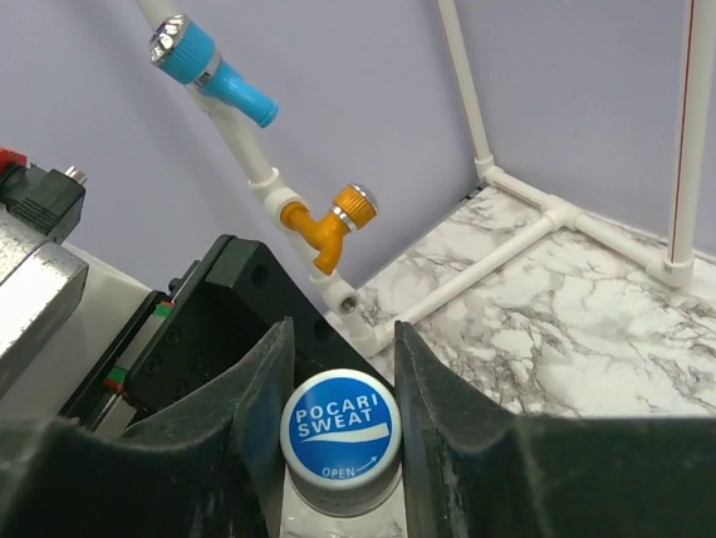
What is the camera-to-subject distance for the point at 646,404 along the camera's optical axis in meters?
0.53

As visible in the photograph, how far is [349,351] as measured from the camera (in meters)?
0.18

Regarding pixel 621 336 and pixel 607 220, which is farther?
pixel 607 220

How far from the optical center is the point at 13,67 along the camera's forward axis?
1.608ft

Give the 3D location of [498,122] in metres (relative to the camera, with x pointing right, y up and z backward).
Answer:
(0.230, 0.240, -0.801)

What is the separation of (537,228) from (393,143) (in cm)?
25.8

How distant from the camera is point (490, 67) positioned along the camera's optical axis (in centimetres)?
73.1

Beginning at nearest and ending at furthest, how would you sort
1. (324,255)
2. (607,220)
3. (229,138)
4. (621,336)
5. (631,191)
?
1. (324,255)
2. (229,138)
3. (621,336)
4. (631,191)
5. (607,220)

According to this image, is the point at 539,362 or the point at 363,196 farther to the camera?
the point at 539,362

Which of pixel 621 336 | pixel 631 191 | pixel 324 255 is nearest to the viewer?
pixel 324 255

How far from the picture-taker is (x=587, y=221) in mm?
714

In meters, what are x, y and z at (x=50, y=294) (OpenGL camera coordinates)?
(-0.062, -0.005, -0.100)

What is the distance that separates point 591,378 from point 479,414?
1.866 feet

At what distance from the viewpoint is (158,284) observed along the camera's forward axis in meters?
0.66

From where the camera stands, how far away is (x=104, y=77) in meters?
0.53

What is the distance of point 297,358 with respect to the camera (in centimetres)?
17.0

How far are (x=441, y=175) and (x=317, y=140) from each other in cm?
26.0

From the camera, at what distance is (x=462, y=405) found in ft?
0.27

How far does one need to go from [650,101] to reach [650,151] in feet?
0.23

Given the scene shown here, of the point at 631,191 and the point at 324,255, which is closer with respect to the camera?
the point at 324,255

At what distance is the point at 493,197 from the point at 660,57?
0.37 metres

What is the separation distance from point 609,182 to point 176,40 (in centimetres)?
60.9

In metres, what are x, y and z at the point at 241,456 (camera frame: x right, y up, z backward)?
(-0.020, -0.033, -0.087)
